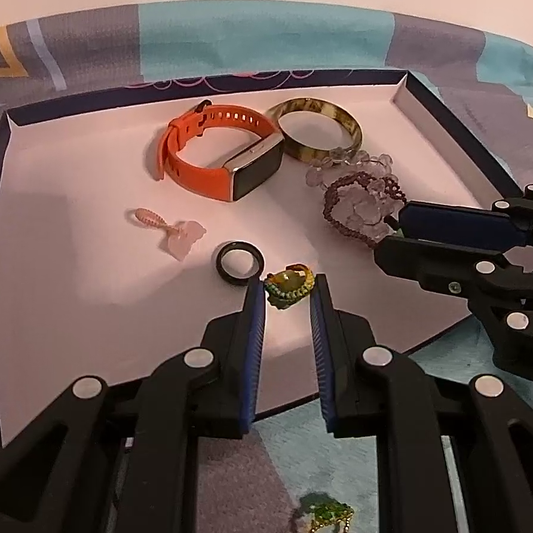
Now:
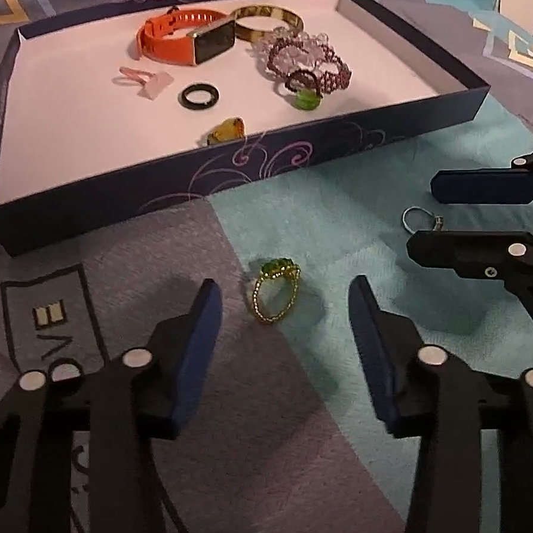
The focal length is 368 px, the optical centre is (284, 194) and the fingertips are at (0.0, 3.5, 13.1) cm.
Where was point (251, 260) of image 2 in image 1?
[303, 496]
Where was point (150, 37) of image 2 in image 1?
[176, 156]
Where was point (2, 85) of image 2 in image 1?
out of view
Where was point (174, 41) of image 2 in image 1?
[206, 172]
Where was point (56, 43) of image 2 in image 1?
[55, 134]
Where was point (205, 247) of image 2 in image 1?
[252, 482]
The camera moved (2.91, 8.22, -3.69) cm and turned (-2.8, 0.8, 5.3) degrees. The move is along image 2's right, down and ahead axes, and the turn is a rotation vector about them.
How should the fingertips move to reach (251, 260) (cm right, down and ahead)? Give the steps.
Same point in image 1: (303, 496)
Lens distortion: too large to triangulate
Depth by eye ~ 14.8 cm
Right of the camera = (x - centre x) * depth / focal length = (251 - 284) * 14.8 / 368 = -1.3 cm
Down from the camera = (y - centre y) * depth / focal length = (260 - 194) * 14.8 / 368 = 2.7 cm
From the fingertips = (right, down, depth) - fingertips = (-1.3, 2.7, 14.8) - (0.0, 3.5, 13.1) = (-1.3, -0.8, 1.7) cm
Between the fingers? no
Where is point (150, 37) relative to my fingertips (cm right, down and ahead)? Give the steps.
Same point in image 1: (176, 156)
Lens distortion: too large to triangulate
Depth by eye ~ 21.7 cm
Right of the camera ~ -8.9 cm
Down from the camera ~ -10.4 cm
From the fingertips = (right, down, depth) - fingertips = (-8.9, -10.4, 21.7) - (0.0, 3.5, 13.1) = (-8.9, -13.9, 8.6) cm
Between the fingers? no
